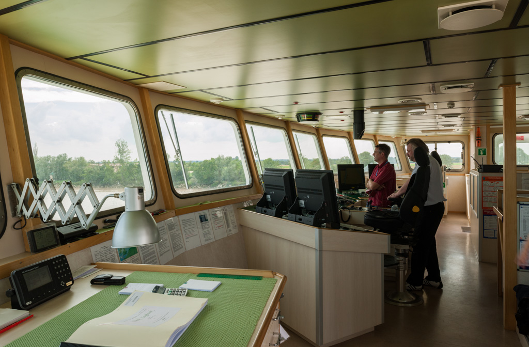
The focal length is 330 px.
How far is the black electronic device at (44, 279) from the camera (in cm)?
174.0
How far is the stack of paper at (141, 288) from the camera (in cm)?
183.2
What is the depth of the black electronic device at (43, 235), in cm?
201.4
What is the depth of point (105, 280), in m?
1.959
